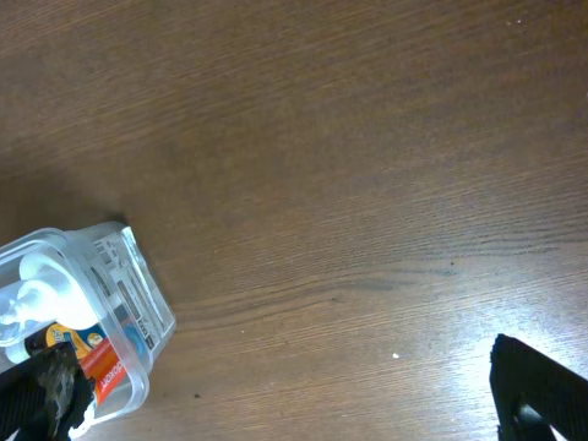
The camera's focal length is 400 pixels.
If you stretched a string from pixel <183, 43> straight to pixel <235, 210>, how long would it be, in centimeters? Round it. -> The segment joining pixel <183, 43> and pixel <235, 210> has a length of 14 cm.
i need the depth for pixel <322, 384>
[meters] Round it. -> The z-distance from the camera to pixel <322, 384> is 0.35 m.
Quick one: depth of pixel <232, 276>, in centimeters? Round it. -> Seen from the camera, pixel <232, 276> lies at a depth of 34 cm.
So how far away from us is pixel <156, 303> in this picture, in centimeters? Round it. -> The estimated depth of pixel <156, 303> from the camera is 32 cm.
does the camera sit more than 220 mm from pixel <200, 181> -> Yes.
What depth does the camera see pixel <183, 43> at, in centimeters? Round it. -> Along the camera's viewing axis, pixel <183, 43> is 30 cm out.
